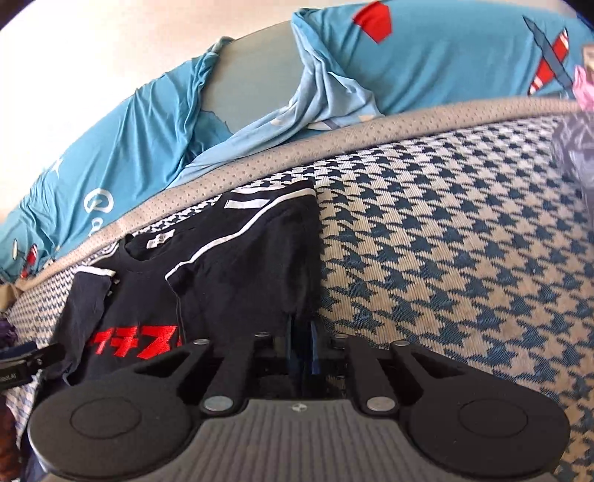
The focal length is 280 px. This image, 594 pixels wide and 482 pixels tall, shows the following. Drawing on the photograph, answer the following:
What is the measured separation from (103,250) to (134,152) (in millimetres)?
164

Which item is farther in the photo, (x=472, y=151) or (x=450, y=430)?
(x=472, y=151)

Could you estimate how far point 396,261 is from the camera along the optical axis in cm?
17.8

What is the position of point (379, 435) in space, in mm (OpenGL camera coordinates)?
(16, -35, -45)

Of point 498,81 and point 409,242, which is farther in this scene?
point 498,81

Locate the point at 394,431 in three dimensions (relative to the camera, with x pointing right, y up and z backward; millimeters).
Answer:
(19, -35, -46)

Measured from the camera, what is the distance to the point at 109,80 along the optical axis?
0.31 metres

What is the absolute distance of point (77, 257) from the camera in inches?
15.12

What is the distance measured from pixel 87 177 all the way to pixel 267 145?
0.31m

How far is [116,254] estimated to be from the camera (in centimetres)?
30.4

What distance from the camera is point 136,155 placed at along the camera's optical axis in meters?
0.32

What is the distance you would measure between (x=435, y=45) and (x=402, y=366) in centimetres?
36.4

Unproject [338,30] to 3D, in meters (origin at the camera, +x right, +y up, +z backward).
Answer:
(0.047, 0.265, -0.239)

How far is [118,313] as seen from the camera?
0.770ft

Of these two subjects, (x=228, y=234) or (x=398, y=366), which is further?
(x=228, y=234)

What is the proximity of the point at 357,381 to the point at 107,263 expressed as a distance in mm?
353

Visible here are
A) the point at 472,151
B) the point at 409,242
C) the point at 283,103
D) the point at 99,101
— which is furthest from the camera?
the point at 99,101

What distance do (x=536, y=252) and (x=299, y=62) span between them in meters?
0.30

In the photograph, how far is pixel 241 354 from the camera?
0.261 ft

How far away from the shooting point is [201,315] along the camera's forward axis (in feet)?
0.65

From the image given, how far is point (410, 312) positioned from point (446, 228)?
0.07 meters

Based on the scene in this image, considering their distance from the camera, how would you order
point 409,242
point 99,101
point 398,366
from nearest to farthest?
point 398,366 < point 409,242 < point 99,101

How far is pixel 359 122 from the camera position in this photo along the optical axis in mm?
283
